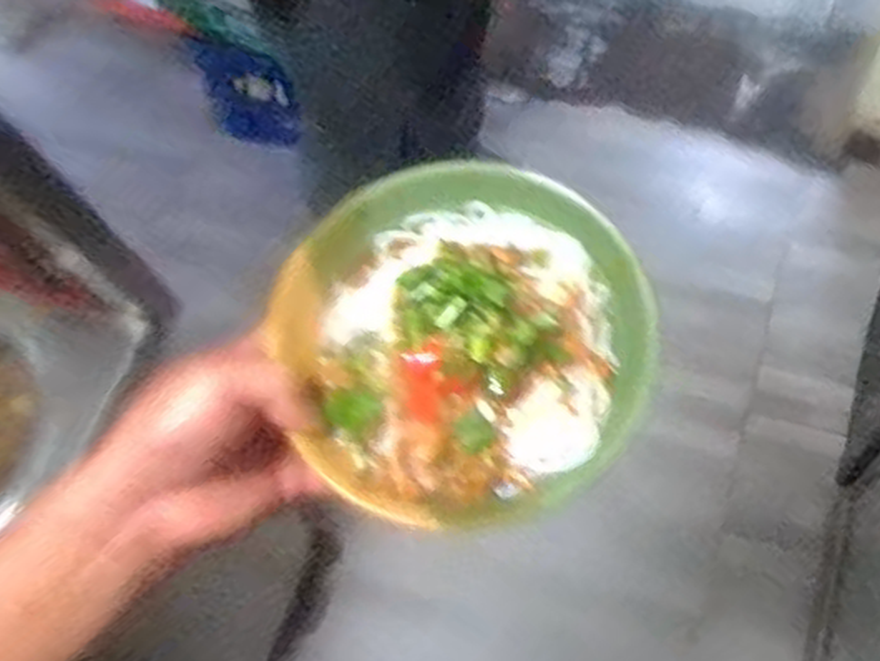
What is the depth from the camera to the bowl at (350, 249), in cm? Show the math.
Edges: (266, 344), (660, 344)
Physical span across the view ≈ 19.4 cm
Span in the image = 660 - 266 = 394 px
Focal length ≈ 930 px
Distance from the camera = focal length × physical span / span in the image = 930 × 19.4 / 394 = 45.8 cm
